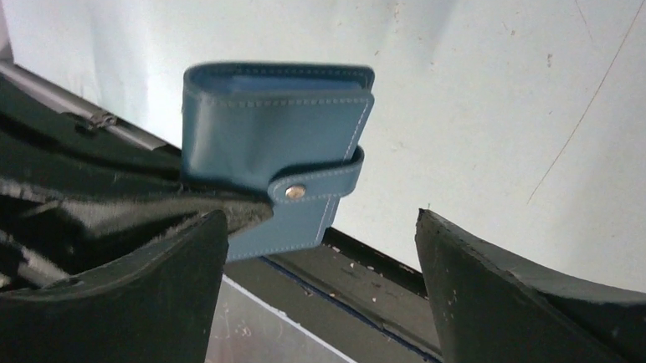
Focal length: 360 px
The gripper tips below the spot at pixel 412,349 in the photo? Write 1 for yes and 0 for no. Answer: 0
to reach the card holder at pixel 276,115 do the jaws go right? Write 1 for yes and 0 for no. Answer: 0
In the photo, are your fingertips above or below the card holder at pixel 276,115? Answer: below
